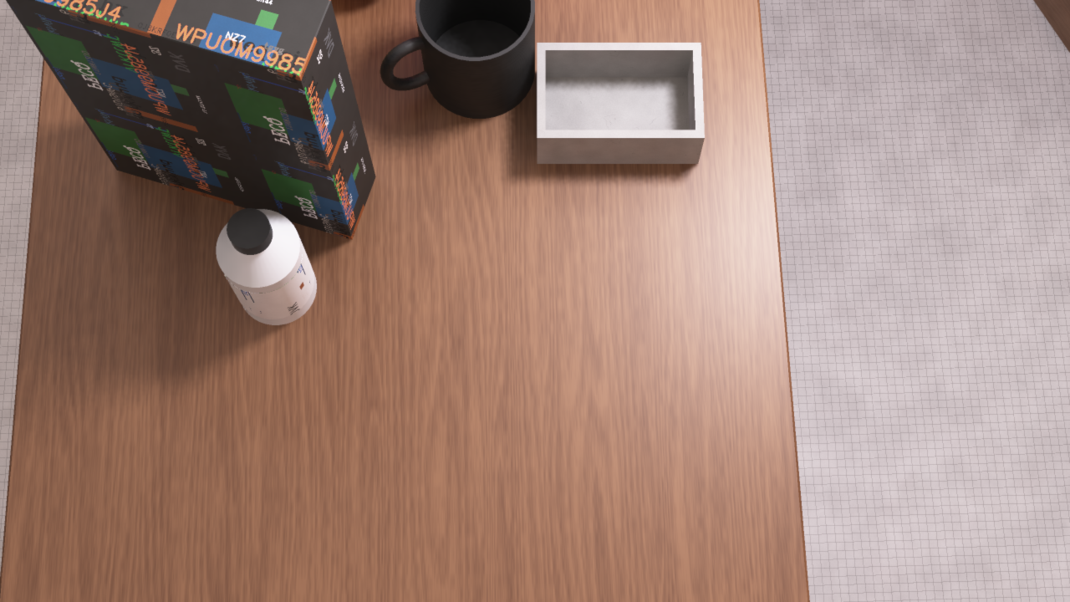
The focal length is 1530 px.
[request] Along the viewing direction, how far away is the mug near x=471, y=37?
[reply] Estimated at 49.0 inches.
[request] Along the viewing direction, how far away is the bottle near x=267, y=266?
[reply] Estimated at 42.5 inches.
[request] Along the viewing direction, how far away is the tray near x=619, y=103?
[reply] Estimated at 48.3 inches.
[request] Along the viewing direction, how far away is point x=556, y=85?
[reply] Estimated at 48.5 inches.
